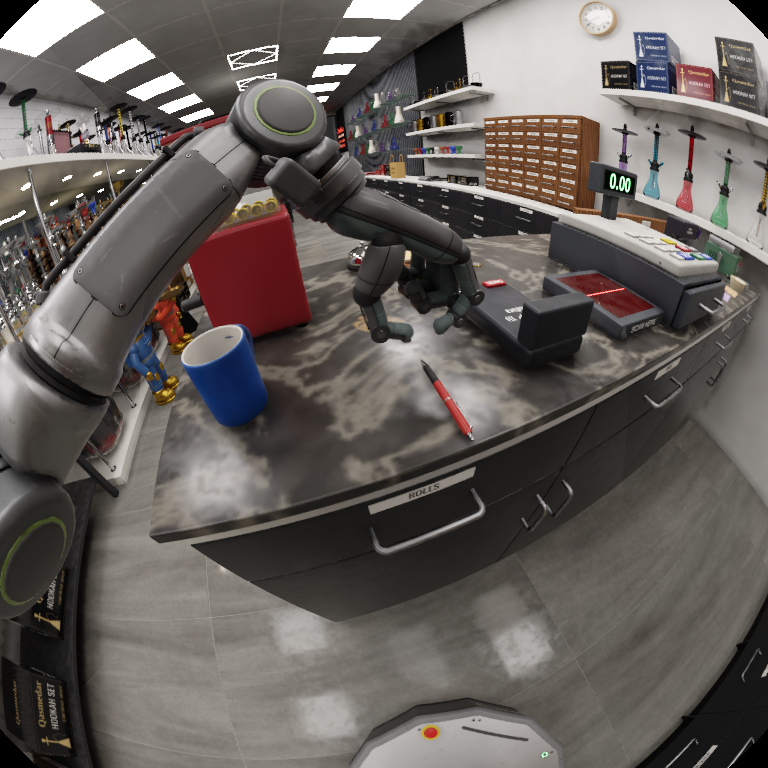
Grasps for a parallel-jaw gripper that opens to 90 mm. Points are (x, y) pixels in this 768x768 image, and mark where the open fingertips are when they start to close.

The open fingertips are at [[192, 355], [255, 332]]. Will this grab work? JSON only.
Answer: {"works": false, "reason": "slips"}

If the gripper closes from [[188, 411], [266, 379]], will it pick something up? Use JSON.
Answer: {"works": false, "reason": "misses"}

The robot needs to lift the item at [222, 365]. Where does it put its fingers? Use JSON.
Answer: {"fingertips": [[188, 383], [255, 348]]}

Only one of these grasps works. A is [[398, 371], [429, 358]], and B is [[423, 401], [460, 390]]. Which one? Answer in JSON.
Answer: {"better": "B", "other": "off_balance"}

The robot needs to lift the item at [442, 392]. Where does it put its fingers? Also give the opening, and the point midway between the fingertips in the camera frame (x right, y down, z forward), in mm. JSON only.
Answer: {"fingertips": [[431, 401], [456, 393]], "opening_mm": 31, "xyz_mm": [67, 15, 344]}

